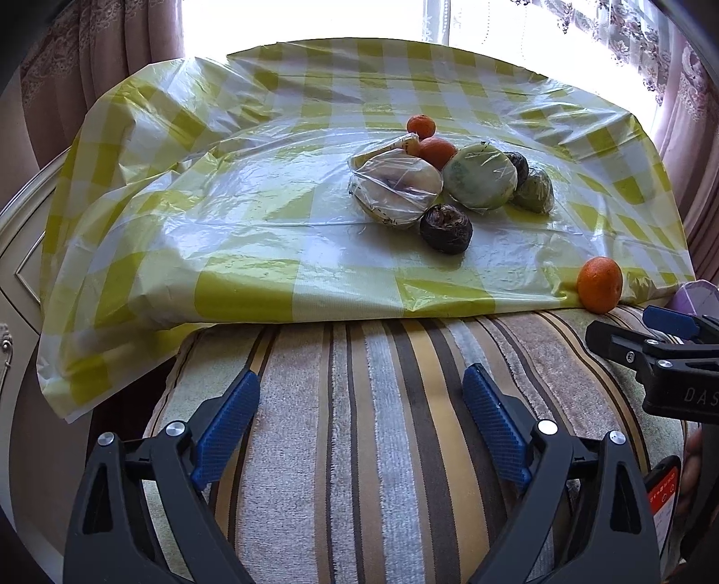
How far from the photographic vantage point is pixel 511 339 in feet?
0.42

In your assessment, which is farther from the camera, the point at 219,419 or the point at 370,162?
the point at 370,162

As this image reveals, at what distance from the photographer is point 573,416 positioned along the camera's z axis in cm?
8.4

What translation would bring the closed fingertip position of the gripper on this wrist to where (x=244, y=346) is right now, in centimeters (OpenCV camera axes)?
(-6.0, -1.0, 0.2)

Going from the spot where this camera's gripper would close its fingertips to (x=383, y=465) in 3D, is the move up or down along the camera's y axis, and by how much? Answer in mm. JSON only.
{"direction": "down", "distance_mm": 25}

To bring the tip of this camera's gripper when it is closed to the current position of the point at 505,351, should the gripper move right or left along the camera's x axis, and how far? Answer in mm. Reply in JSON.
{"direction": "right", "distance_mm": 71}

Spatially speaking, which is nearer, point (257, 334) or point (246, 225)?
point (257, 334)

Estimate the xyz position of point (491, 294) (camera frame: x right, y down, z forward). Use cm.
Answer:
(7.9, -0.2, 15.4)

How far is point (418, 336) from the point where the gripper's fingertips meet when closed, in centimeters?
3.3

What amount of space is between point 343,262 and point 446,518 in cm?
14.5

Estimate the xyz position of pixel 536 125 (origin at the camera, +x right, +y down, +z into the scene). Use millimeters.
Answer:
(358, -353, 400)

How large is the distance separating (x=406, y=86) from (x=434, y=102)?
0.07 meters

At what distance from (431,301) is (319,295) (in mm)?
60

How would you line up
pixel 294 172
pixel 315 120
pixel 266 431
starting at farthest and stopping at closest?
1. pixel 315 120
2. pixel 294 172
3. pixel 266 431

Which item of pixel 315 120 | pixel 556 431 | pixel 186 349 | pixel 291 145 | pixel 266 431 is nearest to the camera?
pixel 556 431

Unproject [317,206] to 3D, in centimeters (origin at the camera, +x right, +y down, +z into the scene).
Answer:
(-3.5, -7.3, 21.3)

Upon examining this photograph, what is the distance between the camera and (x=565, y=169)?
12.48 inches

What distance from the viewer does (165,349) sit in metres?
0.20

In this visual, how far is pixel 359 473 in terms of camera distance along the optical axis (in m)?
0.09

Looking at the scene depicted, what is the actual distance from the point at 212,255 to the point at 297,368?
0.299 feet

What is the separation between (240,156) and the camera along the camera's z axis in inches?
11.58

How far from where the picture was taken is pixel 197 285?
0.439 ft

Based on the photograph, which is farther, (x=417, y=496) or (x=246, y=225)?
(x=246, y=225)

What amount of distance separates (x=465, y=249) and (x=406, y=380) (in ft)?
0.36

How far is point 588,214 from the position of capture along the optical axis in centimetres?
23.2

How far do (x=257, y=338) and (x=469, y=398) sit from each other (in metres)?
0.11

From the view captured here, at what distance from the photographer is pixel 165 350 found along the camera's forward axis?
204 mm
